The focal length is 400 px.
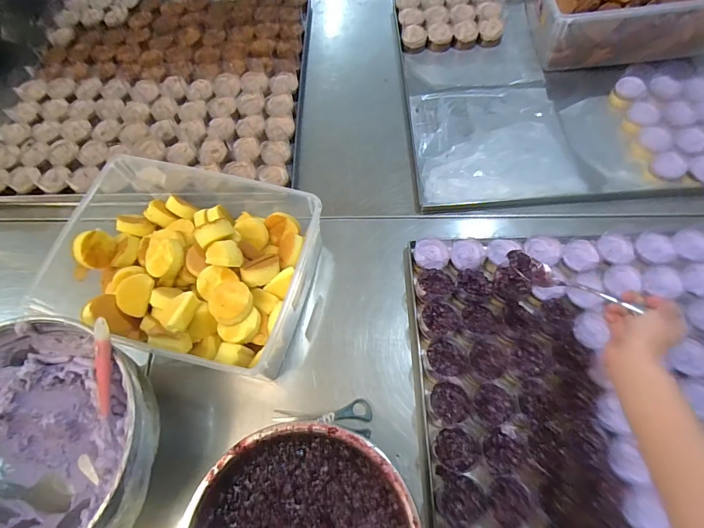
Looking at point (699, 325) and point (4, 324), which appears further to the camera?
point (699, 325)

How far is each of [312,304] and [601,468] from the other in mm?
464

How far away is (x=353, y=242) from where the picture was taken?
0.700 meters

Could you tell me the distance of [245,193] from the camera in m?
0.696

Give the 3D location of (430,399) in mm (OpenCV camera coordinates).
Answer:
(111, 193, 551)

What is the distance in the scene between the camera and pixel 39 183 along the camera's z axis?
74.7cm

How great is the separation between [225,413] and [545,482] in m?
0.531

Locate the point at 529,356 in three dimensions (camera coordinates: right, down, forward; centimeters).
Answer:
(25.7, 13.4, 56.4)

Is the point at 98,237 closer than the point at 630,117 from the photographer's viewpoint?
Yes

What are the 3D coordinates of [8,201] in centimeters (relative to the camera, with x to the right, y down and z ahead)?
(-66.2, -11.9, 78.2)

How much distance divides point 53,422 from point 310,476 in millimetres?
355

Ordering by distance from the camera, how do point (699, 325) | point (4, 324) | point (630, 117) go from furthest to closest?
1. point (630, 117)
2. point (699, 325)
3. point (4, 324)

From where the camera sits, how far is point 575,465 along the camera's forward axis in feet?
1.636

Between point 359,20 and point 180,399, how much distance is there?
0.916m

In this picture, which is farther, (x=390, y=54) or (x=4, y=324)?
(x=390, y=54)

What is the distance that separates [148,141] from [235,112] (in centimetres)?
17.5

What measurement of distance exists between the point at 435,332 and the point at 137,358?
0.449m

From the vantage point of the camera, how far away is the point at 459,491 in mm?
494

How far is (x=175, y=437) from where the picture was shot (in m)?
0.651

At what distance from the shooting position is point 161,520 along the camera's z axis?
61.2 cm

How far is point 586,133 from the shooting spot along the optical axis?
77.1 centimetres

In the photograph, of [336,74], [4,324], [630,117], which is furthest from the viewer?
[336,74]

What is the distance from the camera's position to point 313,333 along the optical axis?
2.109ft
